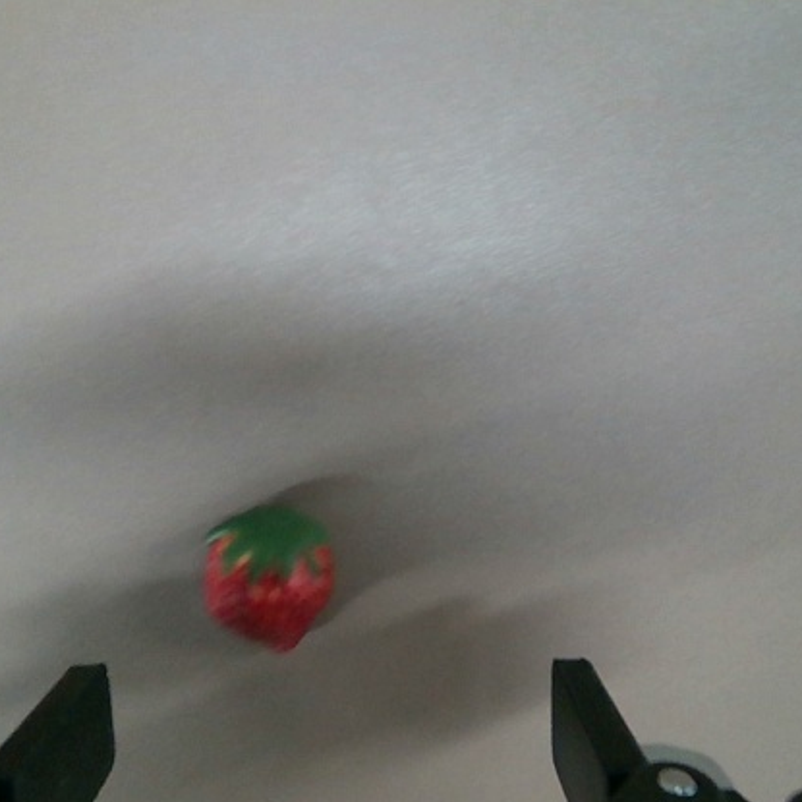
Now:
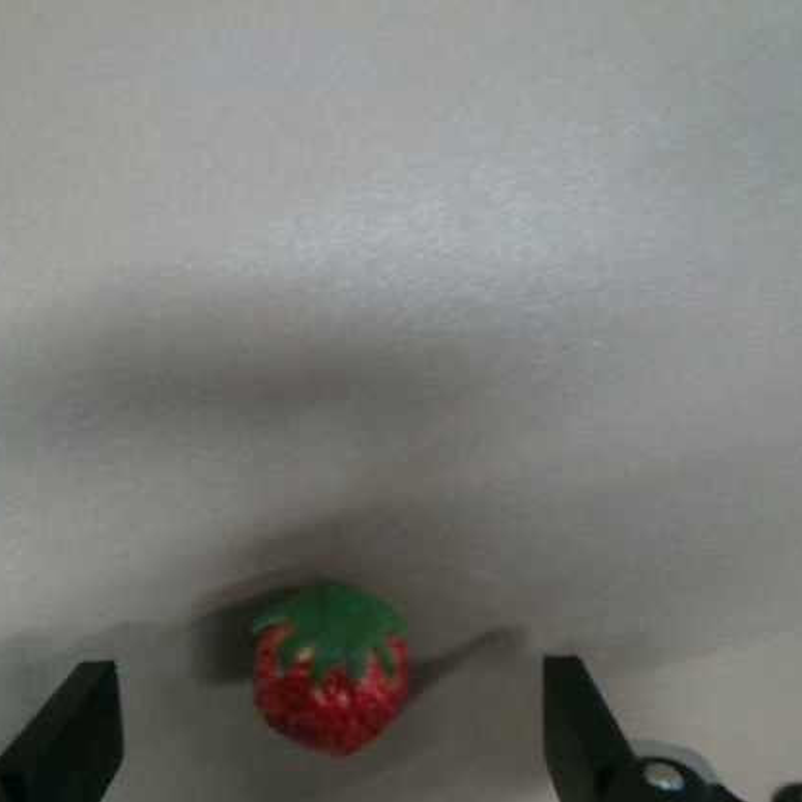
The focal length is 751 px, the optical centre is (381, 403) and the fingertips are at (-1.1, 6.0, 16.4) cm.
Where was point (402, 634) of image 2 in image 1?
[329, 544]
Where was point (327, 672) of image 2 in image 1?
[262, 573]
